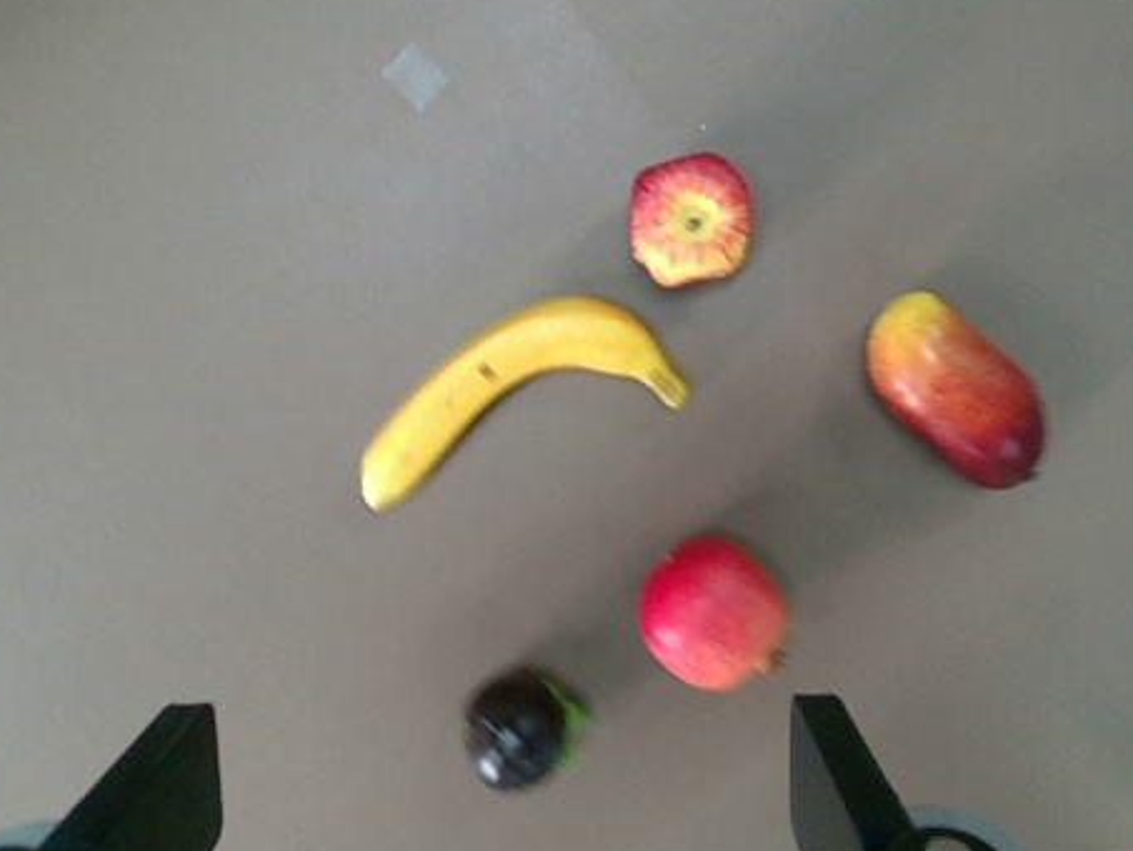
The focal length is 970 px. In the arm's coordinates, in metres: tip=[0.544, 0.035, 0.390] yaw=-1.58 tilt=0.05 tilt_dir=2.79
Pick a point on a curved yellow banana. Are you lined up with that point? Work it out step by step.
Curved yellow banana: pixel (569, 331)
Where the gripper would land: (566, 371)
Gap right in the picture ≈ 0.002 m
Gap up in the picture ≈ 0.025 m
Picture right, in the arm's axes = (cos(yaw), sin(yaw)) = (cos(-1.58), sin(-1.58)) = (-0.009, -1.000)
Picture up, in the arm's axes = (-sin(yaw), cos(yaw)) = (1.000, -0.009)
Move = gap right * picture right + gap up * picture up = 0.002 * (-0.009, -1.000) + 0.025 * (1.000, -0.009) = (0.025, -0.002) m
Goal = tip + move = (0.544, 0.035) + (0.025, -0.002) = (0.569, 0.033) m
Distance to move = sqrt(0.025^2 + (-0.002)^2) = 0.025 m
Lined up (within 0.02 m)? 0.025 >= 0.02, so no
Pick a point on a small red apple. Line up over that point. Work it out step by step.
Small red apple: pixel (691, 198)
Where the gripper would land: (566, 371)
Gap right in the picture ≈ 0.065 m
Gap up in the picture ≈ 0.094 m
Picture right, in the arm's axes = (cos(yaw), sin(yaw)) = (cos(-1.58), sin(-1.58)) = (-0.009, -1.000)
Picture up, in the arm's axes = (-sin(yaw), cos(yaw)) = (1.000, -0.009)
Move = gap right * picture right + gap up * picture up = 0.065 * (-0.009, -1.000) + 0.094 * (1.000, -0.009) = (0.093, -0.066) m
Goal = tip + move = (0.544, 0.035) + (0.093, -0.066) = (0.637, -0.031) m
Distance to move = sqrt(0.093^2 + (-0.066)^2) = 0.114 m
Lined up already (within 0.02 m)? 0.114 >= 0.02, so no
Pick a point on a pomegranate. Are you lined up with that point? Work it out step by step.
Pomegranate: pixel (711, 611)
Where the gripper would land: (566, 371)
Gap right in the picture ≈ 0.074 m
Gap up in the picture ≈ -0.118 m
Picture right, in the arm's axes = (cos(yaw), sin(yaw)) = (cos(-1.58), sin(-1.58)) = (-0.009, -1.000)
Picture up, in the arm's axes = (-sin(yaw), cos(yaw)) = (1.000, -0.009)
Move = gap right * picture right + gap up * picture up = 0.074 * (-0.009, -1.000) + (-0.118) * (1.000, -0.009) = (-0.119, -0.073) m
Goal = tip + move = (0.544, 0.035) + (-0.119, -0.073) = (0.425, -0.038) m
Distance to move = sqrt((-0.119)^2 + (-0.073)^2) = 0.140 m
Lined up (within 0.02 m)? 0.140 >= 0.02, so no
